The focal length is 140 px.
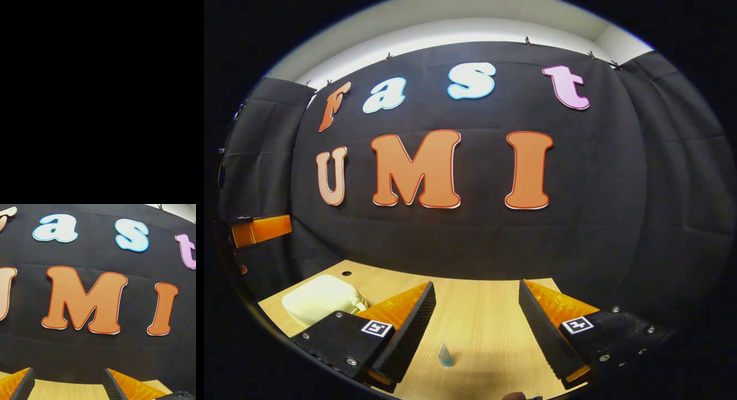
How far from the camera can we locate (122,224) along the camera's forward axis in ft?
2.266

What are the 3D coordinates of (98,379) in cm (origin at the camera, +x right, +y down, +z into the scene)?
(2.5, 48.8, 67.9)

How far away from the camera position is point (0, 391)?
2.62 inches

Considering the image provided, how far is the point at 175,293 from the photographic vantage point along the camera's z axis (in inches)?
28.00

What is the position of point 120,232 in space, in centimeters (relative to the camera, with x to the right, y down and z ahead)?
(14.1, -43.4, 68.9)

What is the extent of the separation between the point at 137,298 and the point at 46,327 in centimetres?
48.2

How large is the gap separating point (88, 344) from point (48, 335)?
20.9cm

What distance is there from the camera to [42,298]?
0.631m

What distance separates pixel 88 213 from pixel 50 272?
488 millimetres

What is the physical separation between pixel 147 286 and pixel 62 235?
53.2 centimetres

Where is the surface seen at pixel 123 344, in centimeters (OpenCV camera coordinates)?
(13.7, 24.3, 68.8)

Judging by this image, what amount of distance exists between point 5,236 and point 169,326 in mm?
1106

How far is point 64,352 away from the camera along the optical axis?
25.51 inches

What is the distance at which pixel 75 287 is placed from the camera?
2.118 ft

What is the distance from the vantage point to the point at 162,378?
28.32 inches

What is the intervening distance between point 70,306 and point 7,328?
0.358 m

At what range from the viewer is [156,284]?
0.699 meters

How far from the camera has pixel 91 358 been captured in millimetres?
667
